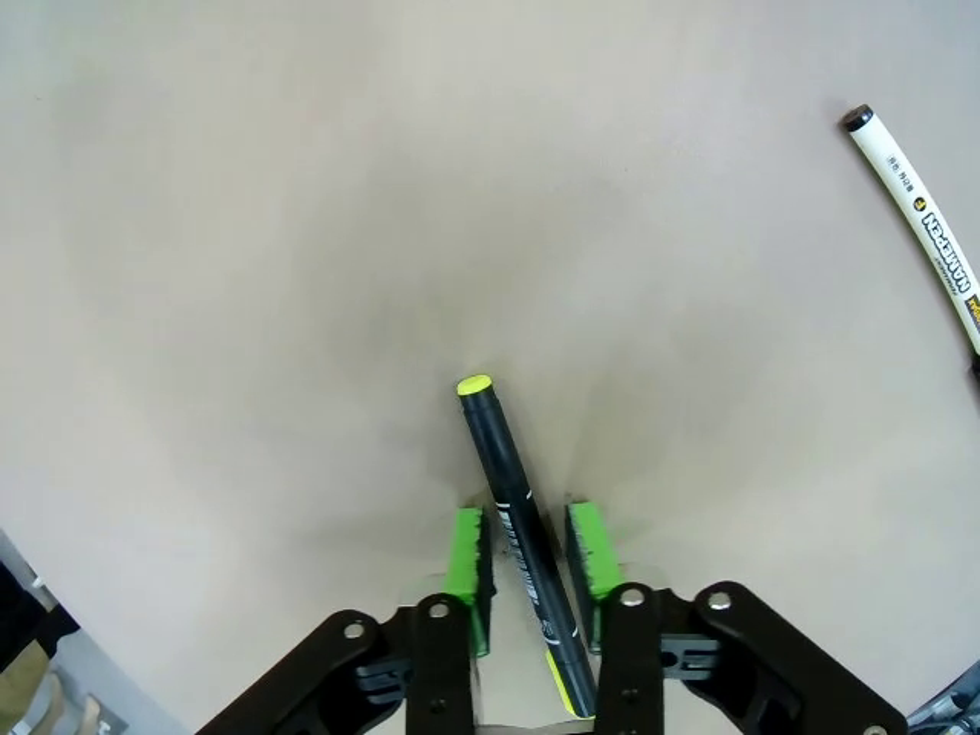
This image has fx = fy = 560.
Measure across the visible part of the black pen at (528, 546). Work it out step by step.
Actual size ≈ 1.1 cm
Edges: (513, 552), (549, 540)
Size in the image = √((549 − 513)² + (552 − 540)²) = 38 px
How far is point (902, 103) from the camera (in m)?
0.114
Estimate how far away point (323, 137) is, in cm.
13.2
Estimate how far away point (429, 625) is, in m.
0.098
